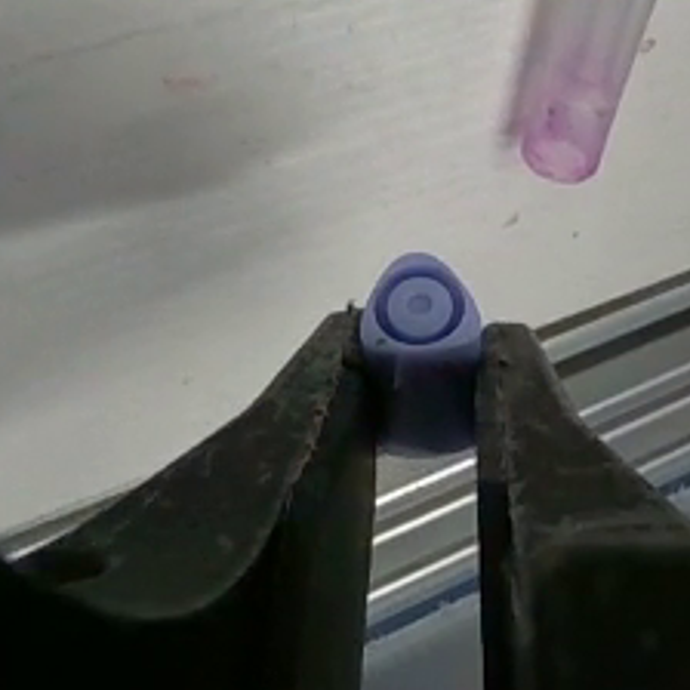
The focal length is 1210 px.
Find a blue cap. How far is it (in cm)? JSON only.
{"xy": [420, 315], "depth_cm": 13.4}
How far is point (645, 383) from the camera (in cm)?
29.3
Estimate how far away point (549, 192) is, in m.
0.20
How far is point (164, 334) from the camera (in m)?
0.18
